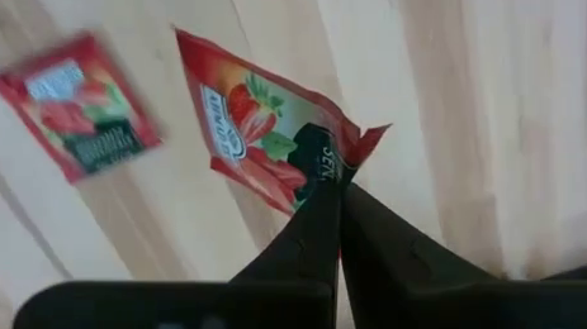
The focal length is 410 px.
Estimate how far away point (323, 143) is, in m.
0.111
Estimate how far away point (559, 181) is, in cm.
29.4
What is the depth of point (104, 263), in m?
0.283
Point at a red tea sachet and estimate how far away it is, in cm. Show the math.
Location: (64, 89)
Endpoints: (40, 54), (109, 165)
Apparent size = √((109 - 40)² + (165 - 54)²) = 131 px
True size ≈ 7.3 cm
Depth = focal length × true size / apparent size = 410 × 7.3 / 131 = 22.8 cm
